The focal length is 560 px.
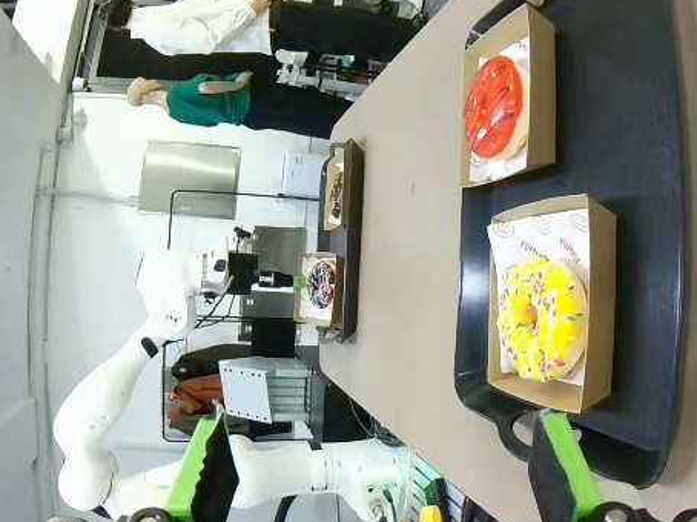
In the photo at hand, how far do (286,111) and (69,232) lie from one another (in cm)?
248.9

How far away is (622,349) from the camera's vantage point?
34.3 cm

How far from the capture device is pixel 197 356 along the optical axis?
4342 mm

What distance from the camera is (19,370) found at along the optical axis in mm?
3644

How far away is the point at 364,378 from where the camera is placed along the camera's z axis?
94.1 cm

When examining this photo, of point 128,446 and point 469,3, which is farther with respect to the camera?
point 128,446

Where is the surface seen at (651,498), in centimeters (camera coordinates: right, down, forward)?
(19.5, 15.3, 29.9)

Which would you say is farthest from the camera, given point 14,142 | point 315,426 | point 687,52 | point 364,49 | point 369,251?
point 14,142

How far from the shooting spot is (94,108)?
14.827 feet

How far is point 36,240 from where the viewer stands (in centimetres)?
400.0

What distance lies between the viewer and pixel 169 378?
444.8 centimetres

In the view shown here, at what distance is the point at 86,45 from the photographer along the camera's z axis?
14.930 ft

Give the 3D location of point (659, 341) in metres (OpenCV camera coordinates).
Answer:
(0.195, 0.050, 0.309)

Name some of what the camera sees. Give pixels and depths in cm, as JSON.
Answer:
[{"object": "red donut", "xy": [498, 108], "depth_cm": 45.9}, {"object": "yellow sprinkled donut", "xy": [538, 309], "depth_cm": 38.9}]

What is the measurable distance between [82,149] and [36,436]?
8.101ft

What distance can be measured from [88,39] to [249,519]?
455.1cm

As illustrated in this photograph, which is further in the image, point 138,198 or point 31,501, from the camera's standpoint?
point 138,198

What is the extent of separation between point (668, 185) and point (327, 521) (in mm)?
5039
